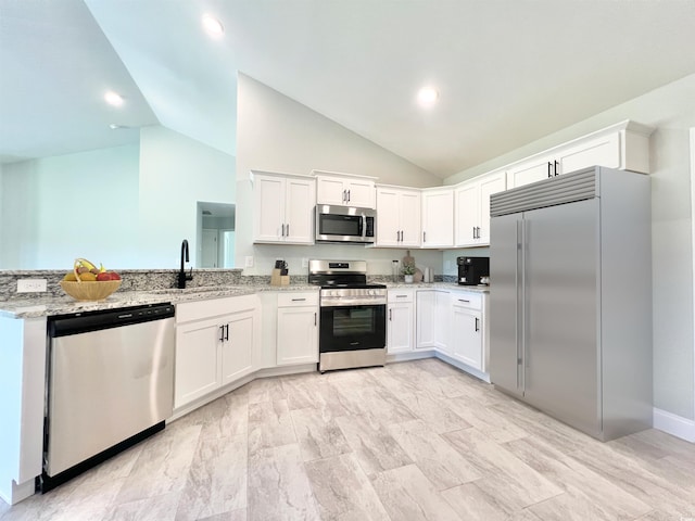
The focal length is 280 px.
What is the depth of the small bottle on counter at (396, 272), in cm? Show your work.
Opposite edges: (396, 259), (396, 282)
True span ≈ 32.9 cm
Span in pixels = 282 − 259 = 23 px
Depth = focal length × true span / span in pixels = 280 × 32.9 / 23 = 400.5 cm
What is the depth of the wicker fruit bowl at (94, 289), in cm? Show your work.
Opposite edges: (60, 285), (120, 285)
True span ≈ 37.7 cm
Span in pixels = 120 − 60 = 60 px
Depth = focal length × true span / span in pixels = 280 × 37.7 / 60 = 175.9 cm
